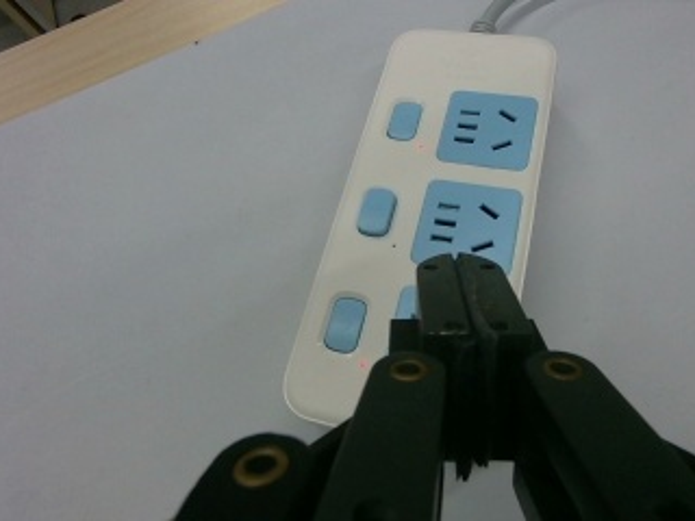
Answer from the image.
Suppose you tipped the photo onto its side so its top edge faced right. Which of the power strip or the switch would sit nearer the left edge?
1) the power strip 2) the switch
2
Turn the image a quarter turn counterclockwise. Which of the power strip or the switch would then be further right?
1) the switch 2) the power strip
1
